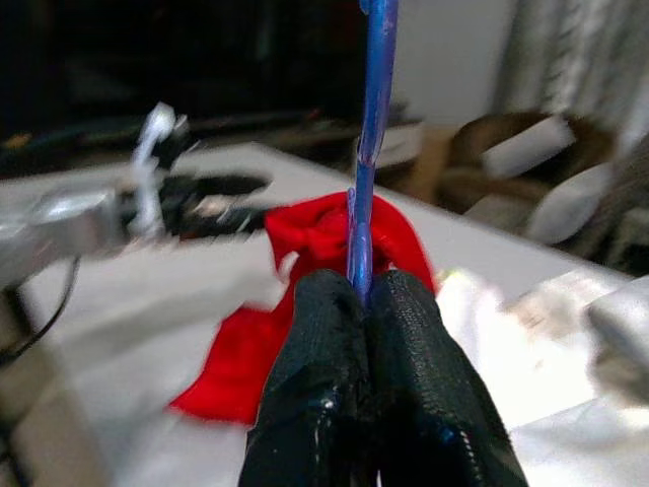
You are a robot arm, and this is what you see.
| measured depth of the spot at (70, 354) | 480 mm |
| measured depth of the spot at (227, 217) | 378 mm |
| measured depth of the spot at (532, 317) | 481 mm |
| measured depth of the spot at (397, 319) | 73 mm |
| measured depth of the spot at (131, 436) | 384 mm |
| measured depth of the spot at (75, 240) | 331 mm |
